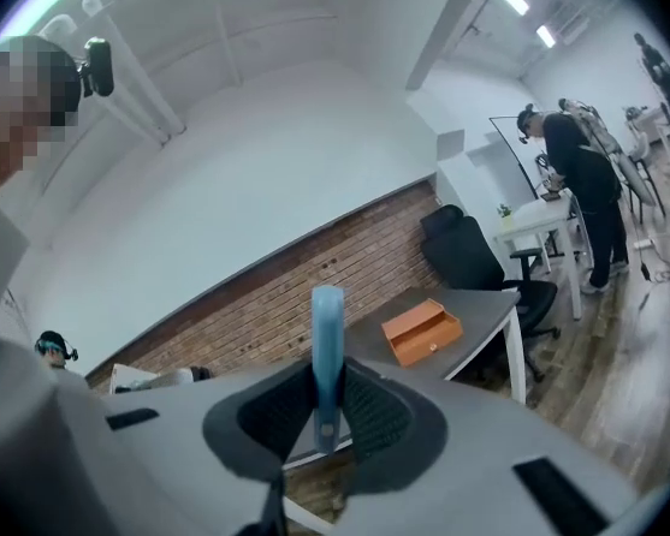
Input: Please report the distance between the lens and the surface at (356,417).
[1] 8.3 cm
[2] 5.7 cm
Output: [1] 8.3 cm
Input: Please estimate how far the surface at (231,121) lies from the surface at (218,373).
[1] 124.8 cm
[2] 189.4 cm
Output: [2] 189.4 cm
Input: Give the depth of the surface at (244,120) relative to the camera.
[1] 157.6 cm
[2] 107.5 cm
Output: [2] 107.5 cm
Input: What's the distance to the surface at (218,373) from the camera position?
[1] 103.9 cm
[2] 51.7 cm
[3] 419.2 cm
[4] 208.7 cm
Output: [1] 103.9 cm
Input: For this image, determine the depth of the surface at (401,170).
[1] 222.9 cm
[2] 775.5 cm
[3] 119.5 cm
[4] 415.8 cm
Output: [3] 119.5 cm
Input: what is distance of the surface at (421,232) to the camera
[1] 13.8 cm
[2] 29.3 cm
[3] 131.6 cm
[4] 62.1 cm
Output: [3] 131.6 cm
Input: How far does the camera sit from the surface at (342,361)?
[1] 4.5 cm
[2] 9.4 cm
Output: [2] 9.4 cm
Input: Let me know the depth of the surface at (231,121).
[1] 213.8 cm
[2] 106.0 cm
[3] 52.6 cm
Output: [2] 106.0 cm
